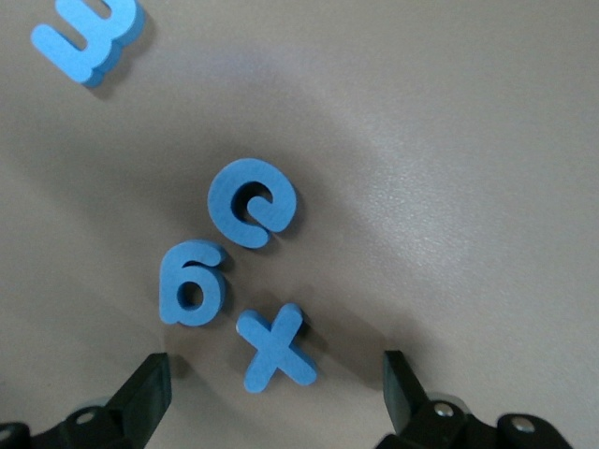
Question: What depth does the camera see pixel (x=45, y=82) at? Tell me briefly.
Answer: Depth: 133 mm.

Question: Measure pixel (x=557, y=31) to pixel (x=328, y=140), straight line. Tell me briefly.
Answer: Best guess: 90 mm.

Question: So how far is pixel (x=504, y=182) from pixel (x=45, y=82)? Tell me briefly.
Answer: Straight line: 175 mm.

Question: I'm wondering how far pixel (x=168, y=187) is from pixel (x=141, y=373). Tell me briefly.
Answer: Somewhere around 69 mm.

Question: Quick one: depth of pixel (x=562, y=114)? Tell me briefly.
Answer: Maybe 131 mm.

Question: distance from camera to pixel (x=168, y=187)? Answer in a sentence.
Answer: It's roughly 138 mm from the lens.

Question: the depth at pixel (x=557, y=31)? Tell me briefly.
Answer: Close to 128 mm.

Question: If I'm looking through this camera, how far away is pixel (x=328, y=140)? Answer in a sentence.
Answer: It's about 135 mm away.

